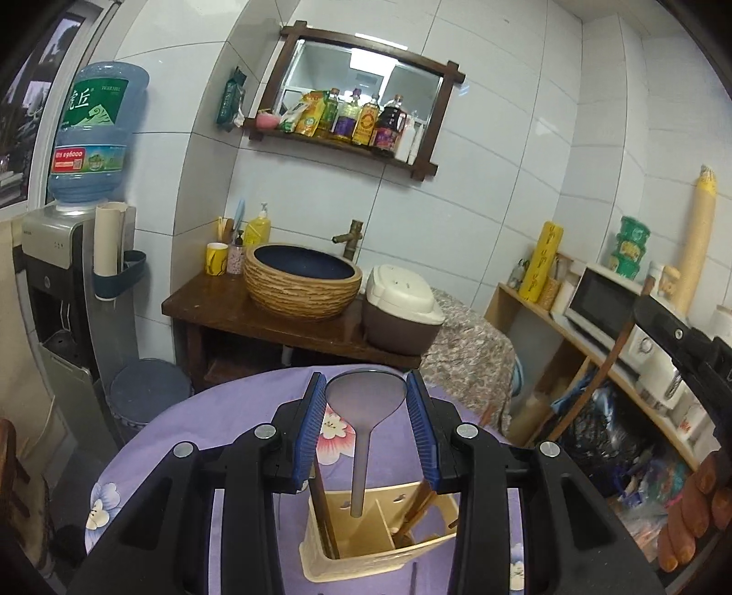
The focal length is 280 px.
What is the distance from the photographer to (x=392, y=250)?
1156 mm

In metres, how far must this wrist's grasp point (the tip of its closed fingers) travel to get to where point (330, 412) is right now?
0.41

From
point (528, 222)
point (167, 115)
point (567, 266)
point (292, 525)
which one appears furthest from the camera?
point (528, 222)

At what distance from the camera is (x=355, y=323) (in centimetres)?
89.1

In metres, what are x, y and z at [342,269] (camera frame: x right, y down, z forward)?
(-0.085, -0.132, 0.978)

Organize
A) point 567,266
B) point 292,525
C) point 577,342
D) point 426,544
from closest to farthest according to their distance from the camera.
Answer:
point 426,544, point 292,525, point 577,342, point 567,266

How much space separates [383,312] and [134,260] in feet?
2.46

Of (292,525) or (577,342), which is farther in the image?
(577,342)

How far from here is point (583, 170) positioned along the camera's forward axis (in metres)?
0.94

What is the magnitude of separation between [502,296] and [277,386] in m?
1.15

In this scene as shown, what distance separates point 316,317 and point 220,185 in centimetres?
63.0

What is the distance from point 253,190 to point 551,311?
1.32 m

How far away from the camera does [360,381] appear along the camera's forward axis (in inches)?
5.03

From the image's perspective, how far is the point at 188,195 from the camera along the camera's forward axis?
0.67 m

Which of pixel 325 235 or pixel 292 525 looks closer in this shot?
pixel 292 525

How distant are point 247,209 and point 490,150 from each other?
3.481 feet

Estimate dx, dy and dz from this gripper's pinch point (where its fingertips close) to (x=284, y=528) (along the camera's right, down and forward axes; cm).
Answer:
(-10.7, 25.4, 14.0)

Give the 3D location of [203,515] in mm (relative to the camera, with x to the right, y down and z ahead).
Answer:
(-43, 55, 49)

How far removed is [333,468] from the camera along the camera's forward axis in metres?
0.39

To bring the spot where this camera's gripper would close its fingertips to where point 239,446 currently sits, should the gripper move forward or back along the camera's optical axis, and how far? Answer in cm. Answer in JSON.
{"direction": "back", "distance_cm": 6.4}

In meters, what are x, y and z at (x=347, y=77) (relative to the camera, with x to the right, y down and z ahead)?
(-0.076, -0.919, 0.842)

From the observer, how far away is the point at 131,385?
0.62m

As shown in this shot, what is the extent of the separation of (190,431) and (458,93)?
1.40m

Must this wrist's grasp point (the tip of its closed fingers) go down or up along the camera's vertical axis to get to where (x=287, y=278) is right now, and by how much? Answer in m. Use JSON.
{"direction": "up", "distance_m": 0.110}

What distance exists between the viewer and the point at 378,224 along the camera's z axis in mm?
1104

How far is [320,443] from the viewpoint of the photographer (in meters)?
0.43

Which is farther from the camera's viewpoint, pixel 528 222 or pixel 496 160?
pixel 528 222
